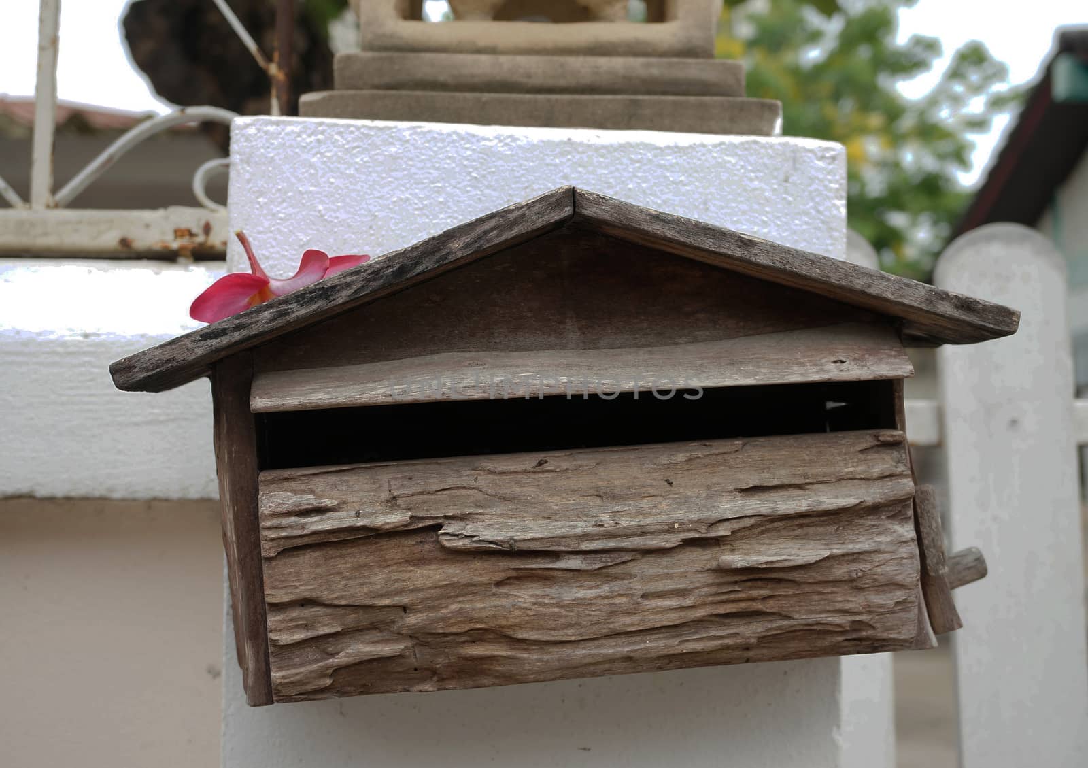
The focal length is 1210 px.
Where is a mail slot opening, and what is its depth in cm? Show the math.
Pixel: (566, 420)
Endpoints: (261, 442), (892, 403)
Size in the image = √((892 − 261)² + (442 − 403)²) = 632 px
Actual size ≈ 31.0 cm
Depth = focal length × actual size ÷ size in the image = 1210 × 31.0 ÷ 632 = 59.4 cm
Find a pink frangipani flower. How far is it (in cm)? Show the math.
Pixel: (261, 284)
Endpoints: (190, 308), (368, 256)
Size in the image = √((368 − 190)² + (308 − 256)²) = 185 px
Actual size ≈ 8.4 cm
Depth = focal length × actual size ÷ size in the image = 1210 × 8.4 ÷ 185 = 54.9 cm
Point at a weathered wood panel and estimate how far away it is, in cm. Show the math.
Pixel: (587, 561)
Endpoints: (266, 588), (914, 539)
Size in the image = √((914 − 266)² + (588 − 539)²) = 650 px
Actual size ≈ 27.4 cm
Depth = focal length × actual size ÷ size in the image = 1210 × 27.4 ÷ 650 = 51.0 cm
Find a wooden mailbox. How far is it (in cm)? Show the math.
Pixel: (574, 455)
Endpoints: (117, 383), (1012, 330)
Size in the image = √((1012 − 117)² + (383 − 330)²) = 897 px
Actual size ≈ 38.1 cm
Depth = focal length × actual size ÷ size in the image = 1210 × 38.1 ÷ 897 = 51.4 cm
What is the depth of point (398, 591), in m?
0.496
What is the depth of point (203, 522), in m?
0.667
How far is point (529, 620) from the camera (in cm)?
50.6
